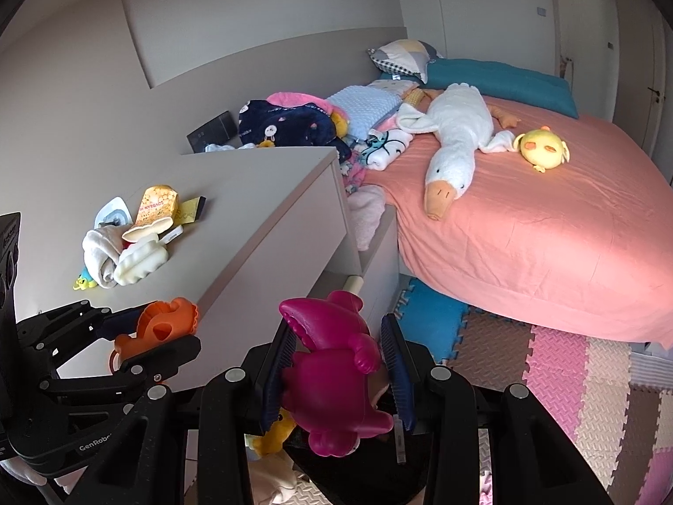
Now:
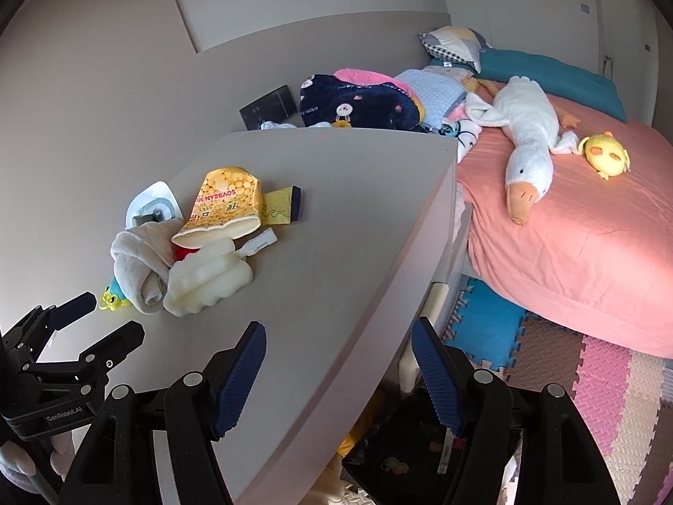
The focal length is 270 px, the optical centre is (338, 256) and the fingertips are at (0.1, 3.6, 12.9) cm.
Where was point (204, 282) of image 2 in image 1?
[137, 262]
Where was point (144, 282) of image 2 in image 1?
[102, 264]
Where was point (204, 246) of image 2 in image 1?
[139, 239]
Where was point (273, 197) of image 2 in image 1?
[186, 205]
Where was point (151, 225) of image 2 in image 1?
[110, 227]
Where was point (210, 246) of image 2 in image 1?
[142, 238]
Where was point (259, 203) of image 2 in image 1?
[175, 209]
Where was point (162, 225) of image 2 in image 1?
[118, 228]
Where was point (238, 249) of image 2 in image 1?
[159, 240]
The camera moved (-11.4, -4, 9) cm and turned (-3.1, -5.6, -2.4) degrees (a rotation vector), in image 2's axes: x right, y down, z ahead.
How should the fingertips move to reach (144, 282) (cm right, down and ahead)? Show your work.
Same point in image 1: (102, 264)
Lens distortion: too large to triangulate
Depth by eye ≈ 20.4 cm
Right of the camera ≈ -18.2 cm
Down from the camera ≈ 2.4 cm
Offset = (right, down, depth) - fingertips = (-18.2, 2.4, 20.4) - (0.1, 3.6, 12.9) = (-18.3, -1.2, 7.5) cm
Is that point where the fingertips would close? no
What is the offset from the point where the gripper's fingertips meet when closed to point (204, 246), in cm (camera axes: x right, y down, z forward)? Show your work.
Same point in image 1: (139, 239)
Lens distortion: too large to triangulate
Depth by eye ≈ 22.0 cm
Right of the camera ≈ -12.0 cm
Down from the camera ≈ -0.9 cm
Offset = (right, down, depth) - fingertips = (-12.0, -0.9, 22.0) - (0.1, 3.6, 12.9) = (-12.1, -4.5, 9.1) cm
Is that point where the fingertips would close? no
